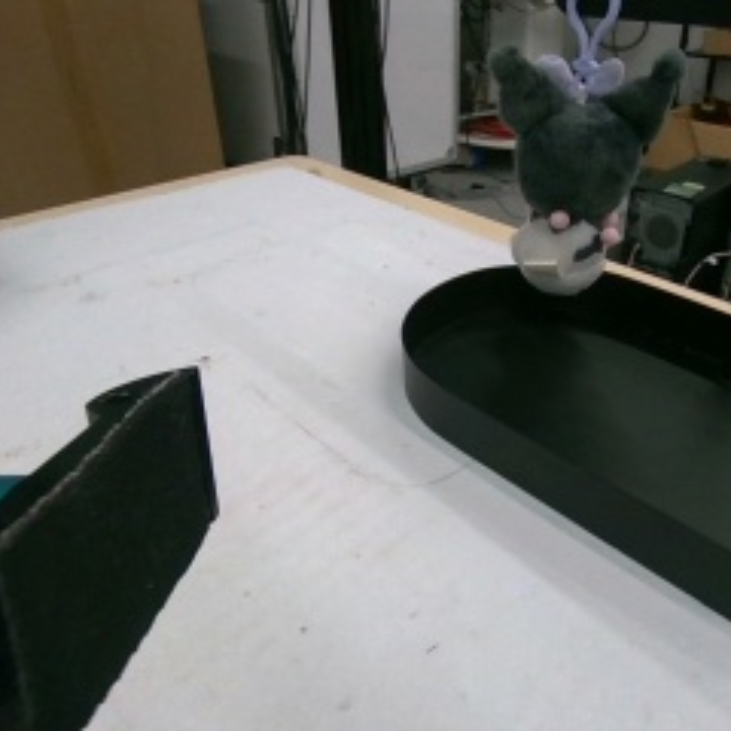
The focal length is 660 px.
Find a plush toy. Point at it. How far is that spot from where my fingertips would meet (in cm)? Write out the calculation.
Where the fingertips would meet: at (506, 403), depth ~ 11.2 cm
Plush toy: at (586, 132), depth ~ 31.6 cm
Ahead = object depth - fingertip depth = 31.6 - 11.2 = 20.4 cm
Right of the fingertips ~ 5.4 cm
Down from the fingertips ~ -11.7 cm
Distance = sqrt(ahead**2 + right**2 + down**2) = sqrt(20.4**2 + 5.4**2 + (-11.7)**2) = 24.1 cm
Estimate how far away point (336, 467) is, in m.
0.29
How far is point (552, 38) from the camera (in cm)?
281.1
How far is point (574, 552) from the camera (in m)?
0.25
